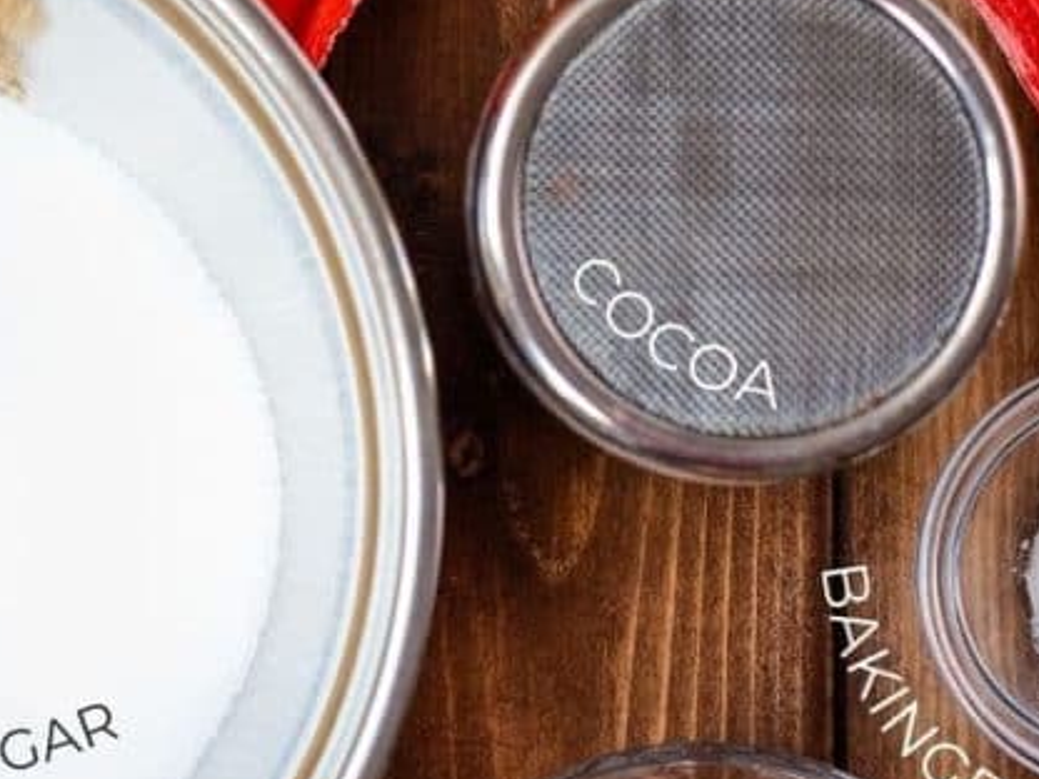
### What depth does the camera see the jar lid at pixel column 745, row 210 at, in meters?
About 0.575m

